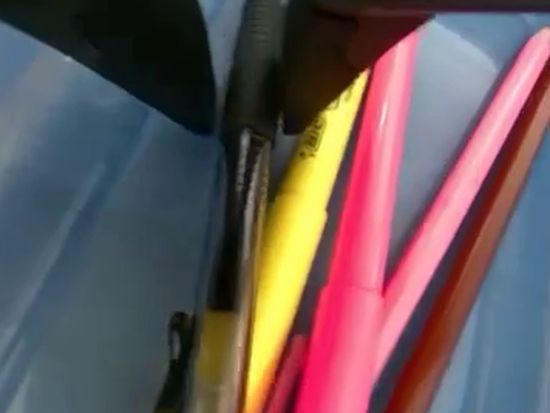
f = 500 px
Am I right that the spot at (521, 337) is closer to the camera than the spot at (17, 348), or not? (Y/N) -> N
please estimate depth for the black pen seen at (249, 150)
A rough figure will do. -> 93 mm
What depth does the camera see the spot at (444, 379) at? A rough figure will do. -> 102 mm
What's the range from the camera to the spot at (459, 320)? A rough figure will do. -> 102 mm
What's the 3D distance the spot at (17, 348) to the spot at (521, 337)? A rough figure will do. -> 101 mm
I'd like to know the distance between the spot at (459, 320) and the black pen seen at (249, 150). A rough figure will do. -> 55 mm
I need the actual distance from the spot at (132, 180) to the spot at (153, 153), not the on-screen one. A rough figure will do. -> 7 mm
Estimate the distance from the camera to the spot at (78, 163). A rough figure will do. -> 99 mm
